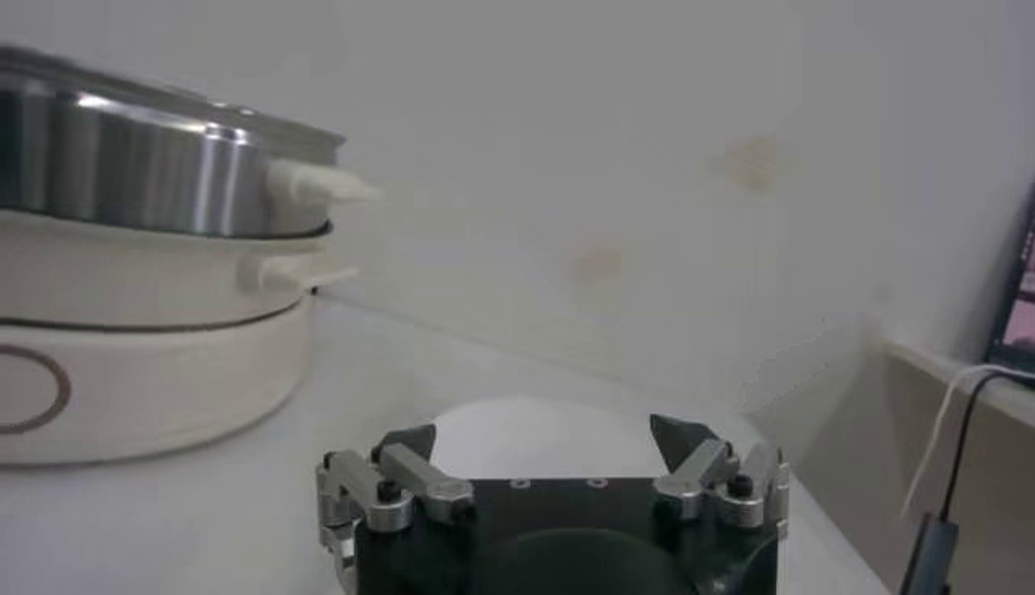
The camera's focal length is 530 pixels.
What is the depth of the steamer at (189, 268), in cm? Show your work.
Actual span ≈ 21.5 cm
Endpoints: (189, 92), (189, 447)
Span in pixels = 447 − 92 = 355 px
Depth = focal length × actual span / span in pixels = 530 × 21.5 / 355 = 32.1 cm
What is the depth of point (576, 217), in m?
0.69
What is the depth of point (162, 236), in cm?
28.6
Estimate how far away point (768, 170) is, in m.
0.67
